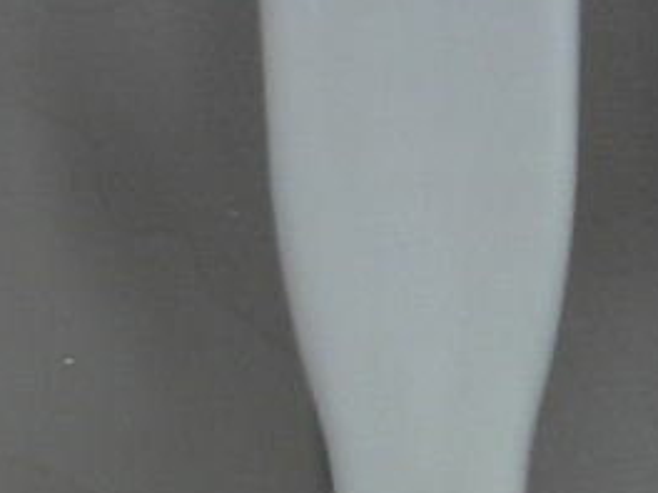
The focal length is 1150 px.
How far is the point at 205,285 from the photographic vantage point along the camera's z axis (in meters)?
0.231

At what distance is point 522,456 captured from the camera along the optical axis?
4.99 inches

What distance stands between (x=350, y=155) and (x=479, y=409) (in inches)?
1.19

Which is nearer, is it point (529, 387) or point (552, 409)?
point (529, 387)

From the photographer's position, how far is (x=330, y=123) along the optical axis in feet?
0.398

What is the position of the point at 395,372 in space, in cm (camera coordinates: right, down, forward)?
(0.7, 1.3, 12.2)

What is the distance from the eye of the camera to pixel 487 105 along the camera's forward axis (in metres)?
0.120

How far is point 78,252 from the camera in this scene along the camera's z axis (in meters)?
0.233

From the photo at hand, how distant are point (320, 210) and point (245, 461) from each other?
125 mm

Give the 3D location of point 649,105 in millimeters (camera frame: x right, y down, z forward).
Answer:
(60, -26, 218)

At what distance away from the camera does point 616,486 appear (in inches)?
9.07

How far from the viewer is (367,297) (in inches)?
4.79

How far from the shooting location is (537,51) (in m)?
0.121

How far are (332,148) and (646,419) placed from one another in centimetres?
13.1

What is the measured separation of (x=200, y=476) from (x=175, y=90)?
0.079 metres

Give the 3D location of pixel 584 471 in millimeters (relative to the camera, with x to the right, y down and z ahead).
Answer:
(52, 46, 231)

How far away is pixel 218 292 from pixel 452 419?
0.379ft

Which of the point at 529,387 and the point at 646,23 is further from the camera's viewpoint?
the point at 646,23

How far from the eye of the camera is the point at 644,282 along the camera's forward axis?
224 mm
